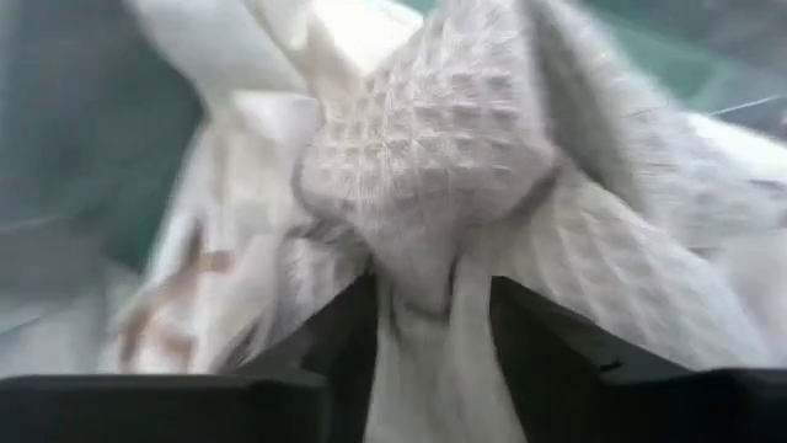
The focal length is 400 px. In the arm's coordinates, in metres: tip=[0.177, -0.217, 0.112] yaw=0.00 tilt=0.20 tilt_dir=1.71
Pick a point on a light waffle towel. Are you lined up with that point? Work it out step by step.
Light waffle towel: at (424, 277)
Where the gripper would land: (432, 285)
Offset right in the picture ≈ -0.002 m
Offset up in the picture ≈ 0.002 m
Picture right, in the arm's axes = (cos(yaw), sin(yaw)) = (cos(0.00), sin(0.00)) = (1.000, 0.000)
Picture up, in the arm's axes = (-sin(yaw), cos(yaw)) = (0.000, 1.000)
Move = offset right × picture right + offset up × picture up = -0.002 × (1.000, 0.000) + 0.002 × (0.000, 1.000) = (-0.002, 0.002) m
Goal = tip + move = (0.177, -0.217) + (-0.002, 0.002) = (0.175, -0.215) m
Distance to move = √((-0.002)² + 0.002²) = 0.003 m
Lined up (within 0.02 m)? 0.003 < 0.02, so yes
